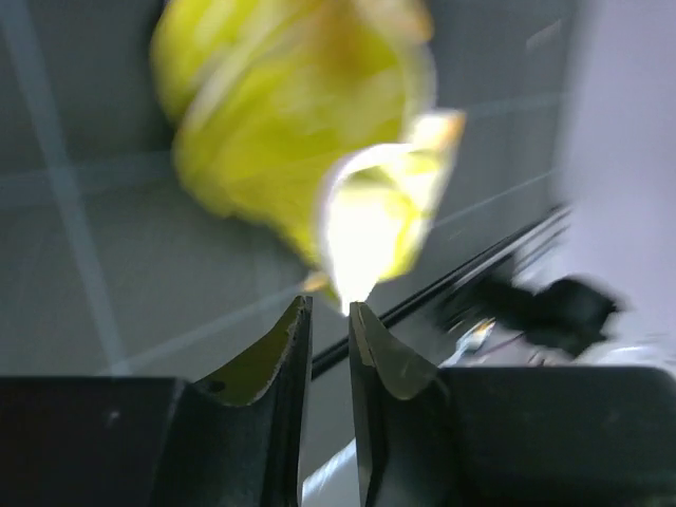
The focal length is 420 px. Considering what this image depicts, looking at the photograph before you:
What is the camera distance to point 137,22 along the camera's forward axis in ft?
0.70

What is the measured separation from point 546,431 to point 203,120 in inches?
9.70

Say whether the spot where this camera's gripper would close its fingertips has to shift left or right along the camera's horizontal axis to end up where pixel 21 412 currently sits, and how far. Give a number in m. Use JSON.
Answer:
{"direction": "left", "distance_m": 0.022}

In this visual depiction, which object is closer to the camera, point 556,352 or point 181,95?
point 181,95

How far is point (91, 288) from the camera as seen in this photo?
226mm

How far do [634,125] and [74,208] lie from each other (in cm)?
75.2

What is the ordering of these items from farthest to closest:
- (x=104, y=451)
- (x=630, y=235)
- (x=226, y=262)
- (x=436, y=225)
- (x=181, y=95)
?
(x=630, y=235) → (x=436, y=225) → (x=226, y=262) → (x=181, y=95) → (x=104, y=451)

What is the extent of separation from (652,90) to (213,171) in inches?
26.69

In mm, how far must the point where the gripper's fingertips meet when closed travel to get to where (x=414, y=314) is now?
346

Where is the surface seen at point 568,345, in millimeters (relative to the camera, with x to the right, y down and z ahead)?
(259, 101, 463)

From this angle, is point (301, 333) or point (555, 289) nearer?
point (301, 333)

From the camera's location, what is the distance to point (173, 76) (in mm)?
229

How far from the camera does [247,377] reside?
7.8cm

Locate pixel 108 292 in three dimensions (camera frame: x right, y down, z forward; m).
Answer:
(-0.130, 0.020, 0.232)

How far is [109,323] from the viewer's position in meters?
0.24

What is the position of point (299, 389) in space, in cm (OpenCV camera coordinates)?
(-0.7, 2.2, 7.0)

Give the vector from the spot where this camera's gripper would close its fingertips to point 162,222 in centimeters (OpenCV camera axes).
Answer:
(-10.2, -3.8, 9.7)

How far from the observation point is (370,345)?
0.318ft

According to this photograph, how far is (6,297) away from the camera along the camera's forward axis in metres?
0.20

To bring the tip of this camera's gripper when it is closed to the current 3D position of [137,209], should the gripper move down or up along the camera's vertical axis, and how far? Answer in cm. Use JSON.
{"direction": "up", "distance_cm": 4.4}

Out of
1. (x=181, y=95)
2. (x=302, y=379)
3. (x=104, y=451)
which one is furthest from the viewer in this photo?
(x=181, y=95)

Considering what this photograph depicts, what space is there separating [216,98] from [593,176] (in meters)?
0.69

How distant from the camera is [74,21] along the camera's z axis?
0.636 feet

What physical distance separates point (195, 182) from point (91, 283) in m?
0.08

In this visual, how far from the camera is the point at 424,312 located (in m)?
0.49

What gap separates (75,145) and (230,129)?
8.0 centimetres

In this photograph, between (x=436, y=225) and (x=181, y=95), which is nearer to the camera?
(x=181, y=95)
